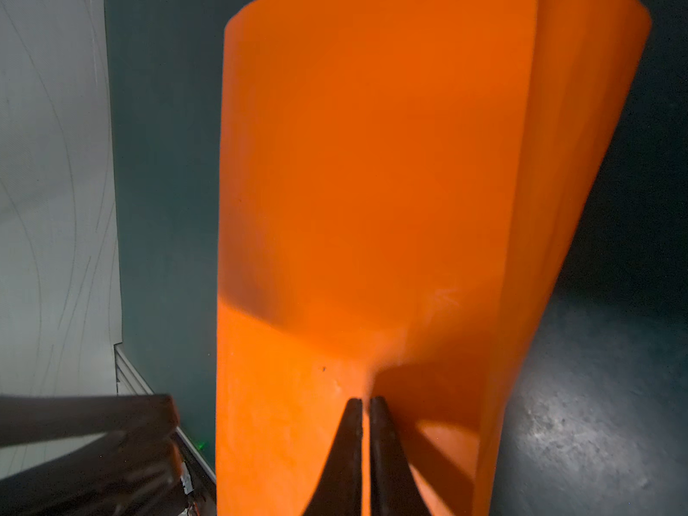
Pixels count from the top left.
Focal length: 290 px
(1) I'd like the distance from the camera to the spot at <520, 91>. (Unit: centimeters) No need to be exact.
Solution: About 7 cm
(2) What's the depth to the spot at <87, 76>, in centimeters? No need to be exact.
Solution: About 47 cm
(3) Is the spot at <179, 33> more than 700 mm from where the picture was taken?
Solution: No
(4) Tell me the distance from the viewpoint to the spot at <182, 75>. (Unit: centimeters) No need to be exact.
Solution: About 32 cm
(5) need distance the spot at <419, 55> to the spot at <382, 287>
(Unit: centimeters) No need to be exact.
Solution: About 6 cm
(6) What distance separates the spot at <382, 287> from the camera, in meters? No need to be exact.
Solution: About 0.09 m
